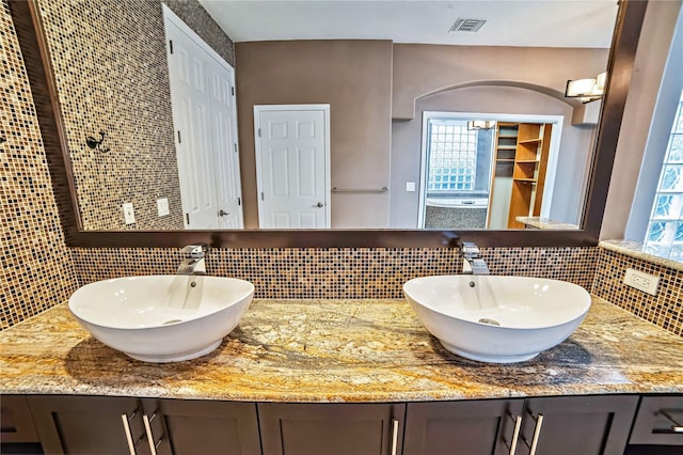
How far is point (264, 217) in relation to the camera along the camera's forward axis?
1.26 meters

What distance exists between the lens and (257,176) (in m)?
1.28

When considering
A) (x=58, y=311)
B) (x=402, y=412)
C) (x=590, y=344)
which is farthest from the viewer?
(x=58, y=311)

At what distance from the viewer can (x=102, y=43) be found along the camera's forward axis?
45.3 inches

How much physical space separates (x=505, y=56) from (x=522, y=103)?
21 centimetres

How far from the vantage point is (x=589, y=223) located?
121 cm

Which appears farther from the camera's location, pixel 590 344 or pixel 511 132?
pixel 511 132

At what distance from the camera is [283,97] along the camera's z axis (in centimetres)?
123

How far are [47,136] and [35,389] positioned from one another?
977 mm

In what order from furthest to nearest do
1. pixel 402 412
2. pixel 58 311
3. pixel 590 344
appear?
pixel 58 311 > pixel 590 344 > pixel 402 412

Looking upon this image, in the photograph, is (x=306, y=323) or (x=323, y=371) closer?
(x=323, y=371)

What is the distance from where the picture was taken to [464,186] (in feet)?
4.10

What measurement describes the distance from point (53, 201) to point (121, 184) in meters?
0.25

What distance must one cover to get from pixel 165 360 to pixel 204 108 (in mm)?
1038

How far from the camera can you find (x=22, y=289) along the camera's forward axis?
3.50 feet

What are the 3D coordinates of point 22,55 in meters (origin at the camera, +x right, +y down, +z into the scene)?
(-1.23, -0.66, 1.05)

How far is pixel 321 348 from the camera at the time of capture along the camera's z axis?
2.99 feet

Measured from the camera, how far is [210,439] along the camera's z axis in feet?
2.63

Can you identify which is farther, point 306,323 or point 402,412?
point 306,323

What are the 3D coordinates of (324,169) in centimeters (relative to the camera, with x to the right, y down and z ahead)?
(-8, -28, 130)

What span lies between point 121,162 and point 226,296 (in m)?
0.80

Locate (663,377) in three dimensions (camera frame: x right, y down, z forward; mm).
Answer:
(898, 418, 763)

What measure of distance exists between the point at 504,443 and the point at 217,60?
1773 mm
